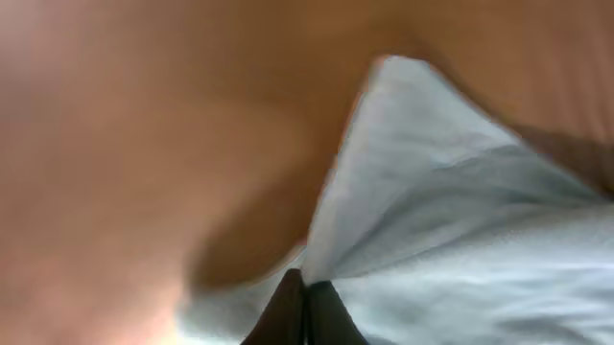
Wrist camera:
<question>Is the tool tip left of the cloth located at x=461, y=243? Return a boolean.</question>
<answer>true</answer>
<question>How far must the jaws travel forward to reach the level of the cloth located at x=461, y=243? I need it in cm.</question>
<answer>5.2 centimetres</answer>
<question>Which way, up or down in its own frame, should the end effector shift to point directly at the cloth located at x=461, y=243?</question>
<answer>down</answer>
